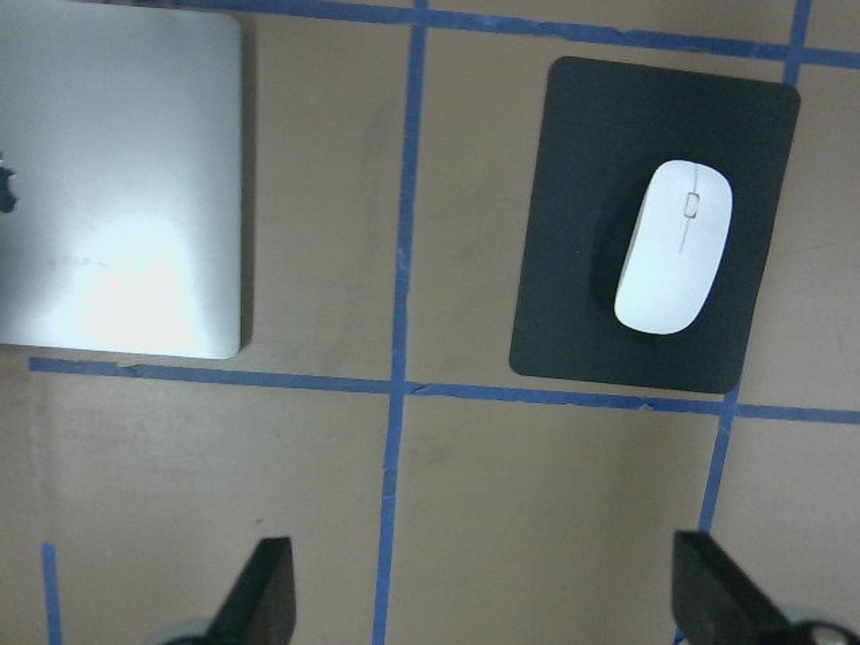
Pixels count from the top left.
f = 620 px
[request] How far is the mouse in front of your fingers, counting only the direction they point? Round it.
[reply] 24 cm
